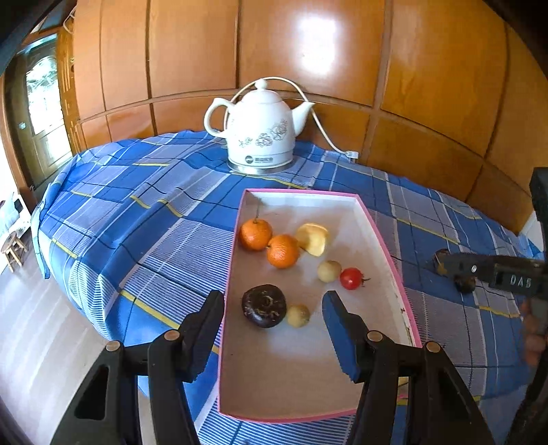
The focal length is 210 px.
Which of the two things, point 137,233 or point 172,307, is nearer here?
point 172,307

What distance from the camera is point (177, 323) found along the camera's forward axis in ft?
0.62

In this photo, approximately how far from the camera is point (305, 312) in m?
0.19

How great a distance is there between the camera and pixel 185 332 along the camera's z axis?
2.98 inches

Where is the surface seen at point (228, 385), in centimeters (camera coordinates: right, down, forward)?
(-3.8, 12.8, 14.9)

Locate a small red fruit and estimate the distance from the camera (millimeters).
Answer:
[350, 278], 218 millimeters

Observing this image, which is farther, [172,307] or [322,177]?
[322,177]

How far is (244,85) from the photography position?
48.5cm

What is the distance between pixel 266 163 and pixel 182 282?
29.3cm

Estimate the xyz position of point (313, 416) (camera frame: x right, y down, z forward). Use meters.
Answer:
(0.036, 0.155, 0.133)

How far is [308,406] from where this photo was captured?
0.460ft

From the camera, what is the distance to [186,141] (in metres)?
0.59

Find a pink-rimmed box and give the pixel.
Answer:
(380, 233)

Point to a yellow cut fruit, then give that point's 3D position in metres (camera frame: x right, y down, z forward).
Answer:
(313, 238), at (0.052, 0.000, 0.260)

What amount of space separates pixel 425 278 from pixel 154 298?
368mm

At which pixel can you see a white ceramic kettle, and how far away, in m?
[261,130], 0.365 m

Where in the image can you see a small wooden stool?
[12,248]

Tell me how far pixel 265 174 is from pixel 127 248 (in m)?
0.30

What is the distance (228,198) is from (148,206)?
0.15 meters

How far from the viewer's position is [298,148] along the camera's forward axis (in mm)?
545

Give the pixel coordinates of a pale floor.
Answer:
(34,325)

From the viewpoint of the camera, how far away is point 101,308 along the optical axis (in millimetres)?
189

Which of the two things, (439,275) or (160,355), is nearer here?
(160,355)
